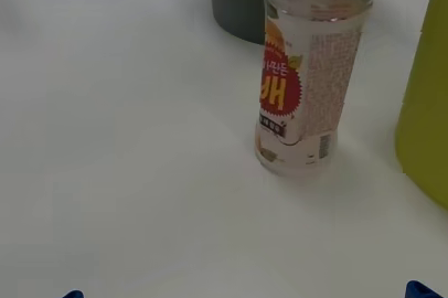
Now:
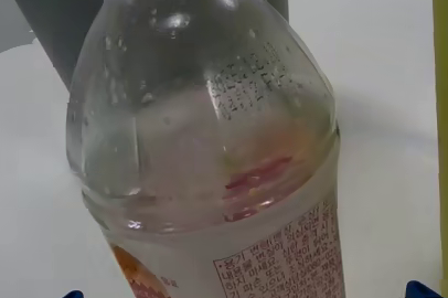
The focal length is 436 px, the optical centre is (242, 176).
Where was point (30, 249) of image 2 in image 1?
[148, 43]
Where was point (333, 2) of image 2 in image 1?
out of view
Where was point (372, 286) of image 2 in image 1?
[358, 117]
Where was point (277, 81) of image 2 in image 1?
out of view
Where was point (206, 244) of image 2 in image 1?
[312, 28]
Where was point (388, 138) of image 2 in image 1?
[402, 43]
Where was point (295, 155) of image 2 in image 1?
[353, 5]
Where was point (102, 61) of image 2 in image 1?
out of view
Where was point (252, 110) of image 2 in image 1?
out of view
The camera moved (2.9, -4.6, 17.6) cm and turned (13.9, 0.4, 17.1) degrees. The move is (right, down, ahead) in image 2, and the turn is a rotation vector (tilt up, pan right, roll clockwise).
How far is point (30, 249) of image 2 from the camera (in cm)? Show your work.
Same point in image 1: (148, 43)
Lens distortion: small
With the camera's turn undone = (148, 43) rotated by (-13.9, -0.4, -17.1) degrees = (130, 183)
Disparity in x = 130 − 30 = 100 px
Pixels from centre = 130 − 242 = -112 px
Depth = (focal length × move right − pixels from centre × move ahead) / disparity = (436 × 2.9 − (-112) × 17.6) / 100 = (1264.4 − (-1971.2)) / 100 = 3235.6 / 100 = 32.4 cm
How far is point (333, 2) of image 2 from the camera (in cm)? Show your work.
Same point in image 1: out of view, so can't triangulate
Estimated depth ≈ 63.3 cm
